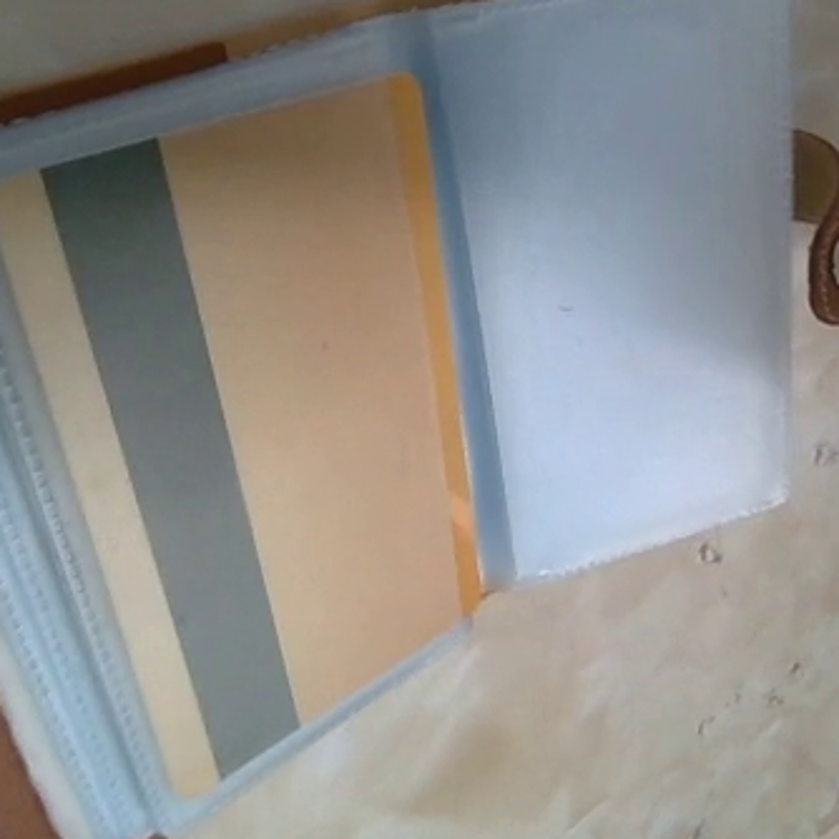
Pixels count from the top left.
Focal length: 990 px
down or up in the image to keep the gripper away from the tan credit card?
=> Down.
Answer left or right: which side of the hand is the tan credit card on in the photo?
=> Left.
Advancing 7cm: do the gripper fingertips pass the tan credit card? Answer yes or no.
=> Yes.
